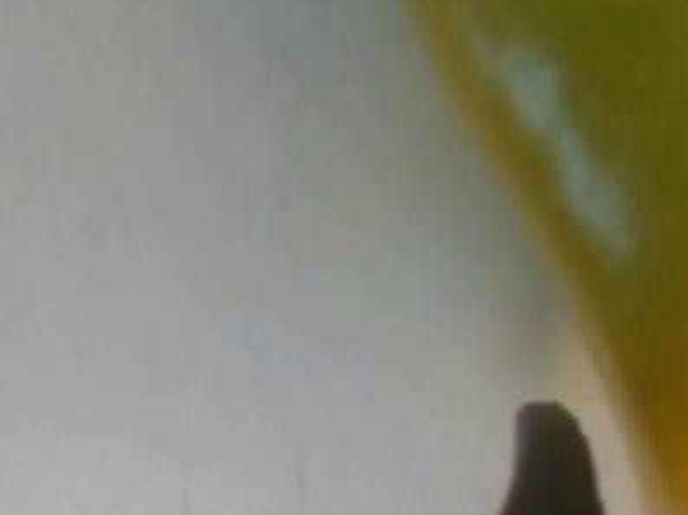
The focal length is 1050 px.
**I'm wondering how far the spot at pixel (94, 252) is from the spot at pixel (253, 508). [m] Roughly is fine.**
0.04

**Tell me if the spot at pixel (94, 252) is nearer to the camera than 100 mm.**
Nope.

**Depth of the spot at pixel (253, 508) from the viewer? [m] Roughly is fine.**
0.15

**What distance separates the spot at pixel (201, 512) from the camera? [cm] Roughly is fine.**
15

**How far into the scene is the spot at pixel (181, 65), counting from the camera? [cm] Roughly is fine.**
14

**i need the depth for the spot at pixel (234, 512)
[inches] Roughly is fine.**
6

